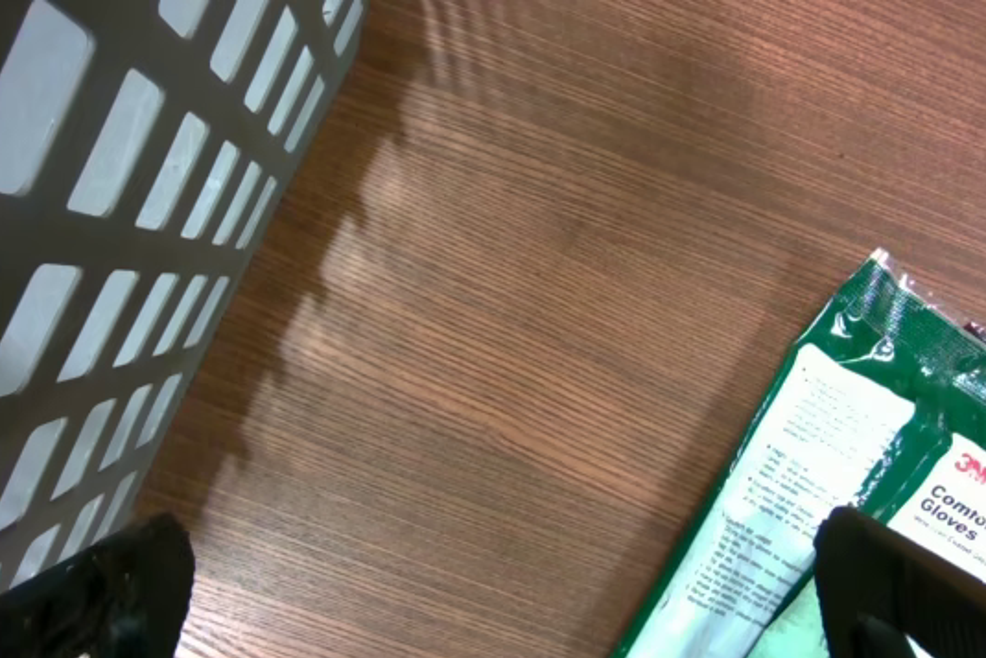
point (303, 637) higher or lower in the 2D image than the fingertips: lower
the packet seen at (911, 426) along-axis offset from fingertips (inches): 5.2
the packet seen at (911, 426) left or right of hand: right
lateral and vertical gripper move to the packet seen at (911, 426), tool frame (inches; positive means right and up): (6.6, -2.8)
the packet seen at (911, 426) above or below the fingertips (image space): above
